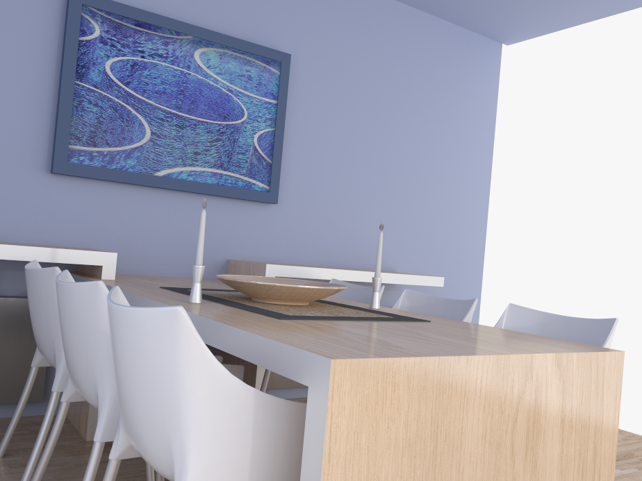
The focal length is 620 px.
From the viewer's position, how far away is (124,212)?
325 centimetres

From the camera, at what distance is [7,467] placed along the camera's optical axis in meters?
2.35

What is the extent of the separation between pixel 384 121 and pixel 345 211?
700mm

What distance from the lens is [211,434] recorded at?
119 centimetres

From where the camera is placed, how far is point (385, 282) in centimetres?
366

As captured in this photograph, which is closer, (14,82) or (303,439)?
(303,439)

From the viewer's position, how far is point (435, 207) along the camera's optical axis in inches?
177

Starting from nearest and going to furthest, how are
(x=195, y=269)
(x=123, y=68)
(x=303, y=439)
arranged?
(x=303, y=439) → (x=195, y=269) → (x=123, y=68)

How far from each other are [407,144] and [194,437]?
3423 mm

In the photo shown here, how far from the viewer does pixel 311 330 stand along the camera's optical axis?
5.16 ft

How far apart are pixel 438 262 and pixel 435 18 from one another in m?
1.77

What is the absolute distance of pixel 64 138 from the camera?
9.87 feet

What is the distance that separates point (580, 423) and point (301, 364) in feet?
2.76

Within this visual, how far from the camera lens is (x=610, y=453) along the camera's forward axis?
1684mm

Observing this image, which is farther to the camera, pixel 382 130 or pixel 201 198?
pixel 382 130

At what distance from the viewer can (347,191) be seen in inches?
160

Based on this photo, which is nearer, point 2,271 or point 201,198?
point 2,271

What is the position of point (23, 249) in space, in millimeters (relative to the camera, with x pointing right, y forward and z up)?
(-1235, 2568, -38)

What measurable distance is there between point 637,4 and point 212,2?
8.83 feet

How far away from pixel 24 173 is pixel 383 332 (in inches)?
84.8

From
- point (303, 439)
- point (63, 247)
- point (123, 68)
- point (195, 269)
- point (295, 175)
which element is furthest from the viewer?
point (295, 175)

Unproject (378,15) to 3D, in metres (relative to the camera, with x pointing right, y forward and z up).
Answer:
(0.39, 4.15, 1.51)

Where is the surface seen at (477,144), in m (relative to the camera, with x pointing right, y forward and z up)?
(1.20, 4.72, 0.74)
